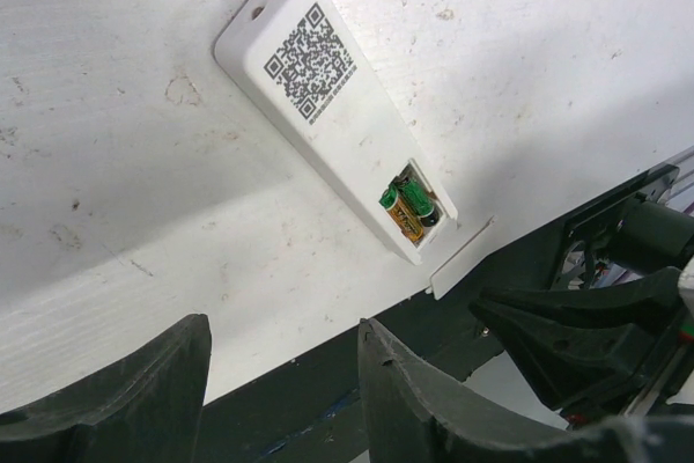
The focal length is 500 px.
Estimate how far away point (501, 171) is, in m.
0.299
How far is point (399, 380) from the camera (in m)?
0.095
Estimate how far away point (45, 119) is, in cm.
13.9
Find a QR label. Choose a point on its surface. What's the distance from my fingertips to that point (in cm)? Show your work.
Where the fingertips would meet: at (282, 325), depth ≈ 14.9 cm
QR label: at (311, 65), depth ≈ 15.7 cm
Ahead = object depth - fingertip depth = 15.7 - 14.9 = 0.8 cm
Right of the fingertips ≈ 0.9 cm
Down from the fingertips ≈ -8.1 cm
Straight-line distance = sqrt(ahead^2 + right^2 + down^2) = sqrt(0.8^2 + 0.9^2 + (-8.1)^2) = 8.2 cm
